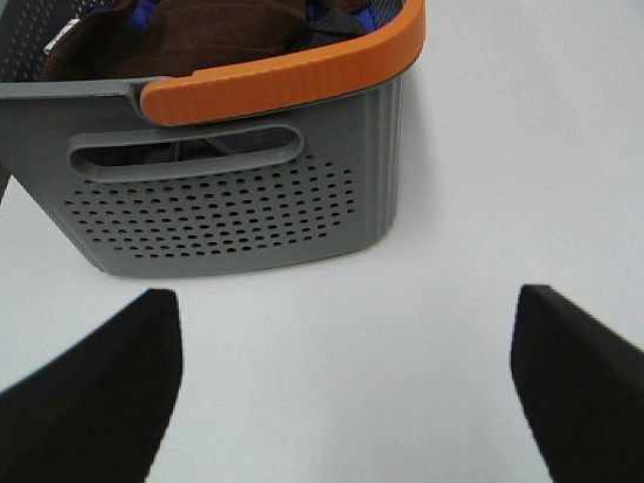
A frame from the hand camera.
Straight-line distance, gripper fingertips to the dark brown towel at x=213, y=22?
Roughly 33.0 centimetres.
